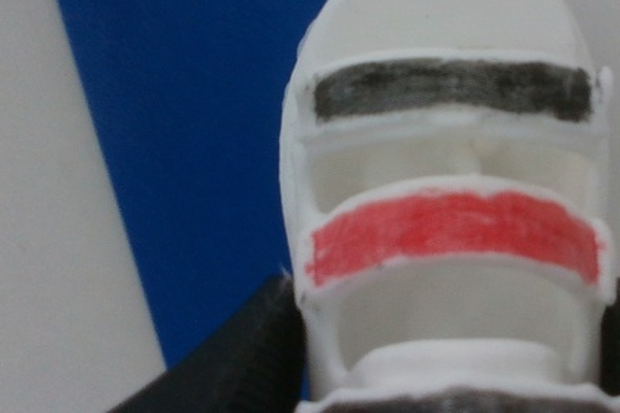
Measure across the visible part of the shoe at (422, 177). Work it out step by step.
Real span ≈ 8.3 cm
Endpoints: (281, 186), (607, 166)
Span in the image = √((607 - 281)² + (186 - 166)²) = 327 px
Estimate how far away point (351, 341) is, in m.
0.088
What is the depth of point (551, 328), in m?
0.090
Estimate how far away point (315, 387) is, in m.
0.095
